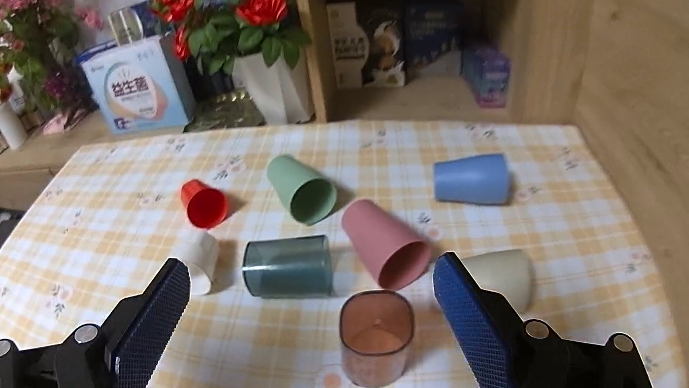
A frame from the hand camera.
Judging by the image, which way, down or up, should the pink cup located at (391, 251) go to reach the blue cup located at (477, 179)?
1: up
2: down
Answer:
1
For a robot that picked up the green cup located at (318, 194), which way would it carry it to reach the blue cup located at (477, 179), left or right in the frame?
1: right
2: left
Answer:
1
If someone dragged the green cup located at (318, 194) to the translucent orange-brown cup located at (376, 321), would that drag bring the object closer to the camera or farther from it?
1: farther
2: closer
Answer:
2
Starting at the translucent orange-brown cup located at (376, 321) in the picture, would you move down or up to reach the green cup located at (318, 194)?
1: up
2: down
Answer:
1
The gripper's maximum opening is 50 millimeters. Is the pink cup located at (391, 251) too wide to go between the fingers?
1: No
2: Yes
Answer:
2
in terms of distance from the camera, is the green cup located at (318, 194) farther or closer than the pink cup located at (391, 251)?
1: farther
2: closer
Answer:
1
